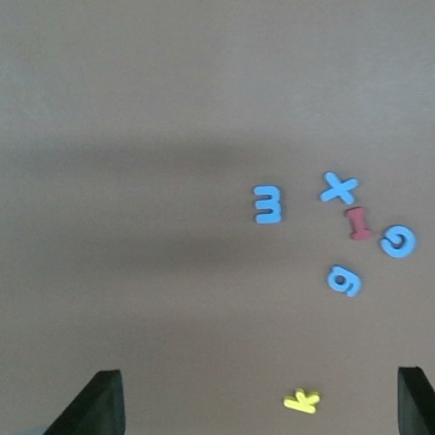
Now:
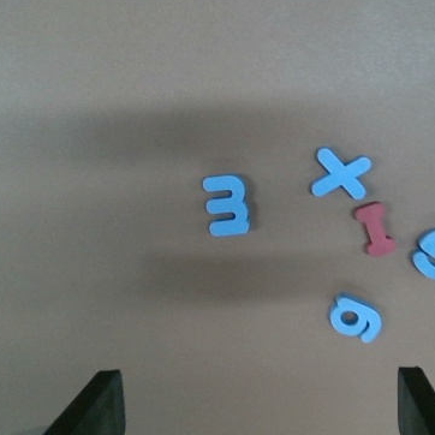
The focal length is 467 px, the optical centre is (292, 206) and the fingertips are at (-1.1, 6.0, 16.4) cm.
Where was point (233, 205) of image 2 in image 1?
[272, 204]
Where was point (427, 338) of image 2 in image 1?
[389, 296]
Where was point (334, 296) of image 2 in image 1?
[331, 265]
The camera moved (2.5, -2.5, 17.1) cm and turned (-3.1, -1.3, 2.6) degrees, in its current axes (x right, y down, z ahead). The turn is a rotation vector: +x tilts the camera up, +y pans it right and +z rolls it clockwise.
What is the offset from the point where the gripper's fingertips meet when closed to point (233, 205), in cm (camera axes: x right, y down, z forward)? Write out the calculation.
Match in image 1: (272, 204)
Lens distortion: small
Without the rotation = (272, 204) rotated by (3.1, 1.3, -2.6) degrees = (282, 179)
Parallax in x = 282 - 233 = 49 px
Pixels from centre = 282 - 292 = -10 px
Depth = (focal length * move right - pixels from centre * move ahead) / parallax = (467 * 2.5 - (-10) * 17.1) / 49 = (1167.5 - (-171)) / 49 = 1338.5 / 49 = 27.3 cm
Right of the camera = (x - centre x) * depth / focal length = (233 - 292) * 27.3 / 467 = -3.4 cm
Down from the camera = (y - centre y) * depth / focal length = (205 - 206) * 27.3 / 467 = -0.1 cm
From the fingertips = (right, down, depth) - fingertips = (-3.4, -0.1, 27.3) - (-1.1, 6.0, 16.4) = (-2.3, -6.1, 10.9) cm
Is that point where the fingertips would close? no
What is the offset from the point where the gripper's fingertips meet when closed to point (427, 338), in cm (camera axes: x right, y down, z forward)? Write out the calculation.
Match in image 1: (389, 296)
Lens distortion: small
Without the rotation = (389, 296) rotated by (3.1, 1.3, -2.6) degrees = (403, 266)
Parallax in y = 266 - 338 = -72 px
Pixels from centre = 266 - 206 = 60 px
Depth = (focal length * move down - pixels from centre * move ahead) / parallax = (467 * (-2.5) - 60 * 17.1) / (-72) = (-1167.5 - 1026) / (-72) = -2193.5 / (-72) = 30.5 cm
Right of the camera = (x - centre x) * depth / focal length = (427 - 292) * 30.5 / 467 = 8.8 cm
Down from the camera = (y - centre y) * depth / focal length = (338 - 206) * 30.5 / 467 = 8.6 cm
From the fingertips = (right, down, depth) - fingertips = (8.8, 8.6, 30.5) - (-1.1, 6.0, 16.4) = (9.9, 2.6, 14.1) cm
Is that point where the fingertips would close? no
